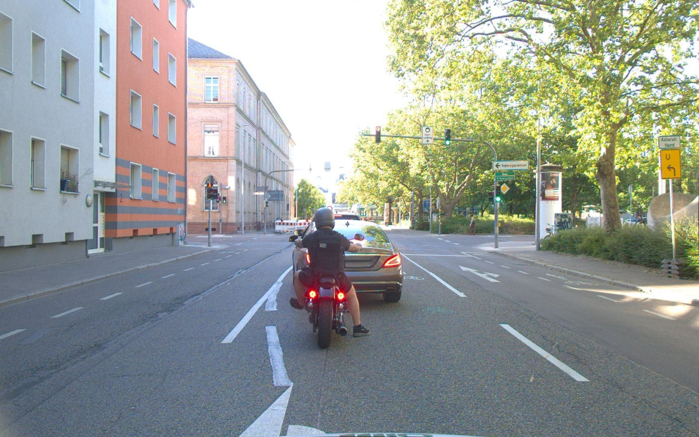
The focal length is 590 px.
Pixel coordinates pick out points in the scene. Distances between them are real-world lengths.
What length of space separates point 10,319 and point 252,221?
4828 cm

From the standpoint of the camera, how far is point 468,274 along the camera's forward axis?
16.1m

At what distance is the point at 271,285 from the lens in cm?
1324

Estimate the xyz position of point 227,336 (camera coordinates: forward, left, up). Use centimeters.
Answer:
(766, 166, -151)

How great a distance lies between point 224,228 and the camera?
1891 inches

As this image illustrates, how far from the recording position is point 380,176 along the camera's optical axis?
78251 mm

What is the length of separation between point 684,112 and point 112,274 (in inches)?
722

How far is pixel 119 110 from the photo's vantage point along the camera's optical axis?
72.0 ft

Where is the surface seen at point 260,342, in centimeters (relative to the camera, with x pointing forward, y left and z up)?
(730, 118, -150)

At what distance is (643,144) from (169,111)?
818 inches

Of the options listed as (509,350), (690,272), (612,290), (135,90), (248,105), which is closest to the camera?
(509,350)

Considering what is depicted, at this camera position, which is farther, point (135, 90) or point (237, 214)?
point (237, 214)

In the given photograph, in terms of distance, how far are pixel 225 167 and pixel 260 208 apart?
12801 millimetres

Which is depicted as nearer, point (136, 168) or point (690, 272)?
point (690, 272)

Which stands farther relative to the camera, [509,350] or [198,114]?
[198,114]

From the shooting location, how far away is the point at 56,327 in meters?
8.36

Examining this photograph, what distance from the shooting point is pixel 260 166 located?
60582mm

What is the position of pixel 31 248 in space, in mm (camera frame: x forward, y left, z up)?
(16342, 8989, -893)

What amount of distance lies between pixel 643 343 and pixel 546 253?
1726 centimetres

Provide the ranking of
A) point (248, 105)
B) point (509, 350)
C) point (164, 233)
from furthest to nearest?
point (248, 105) > point (164, 233) > point (509, 350)

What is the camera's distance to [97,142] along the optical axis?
20.2m

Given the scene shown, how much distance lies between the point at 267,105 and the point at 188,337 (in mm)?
59476

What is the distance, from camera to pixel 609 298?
11836 millimetres
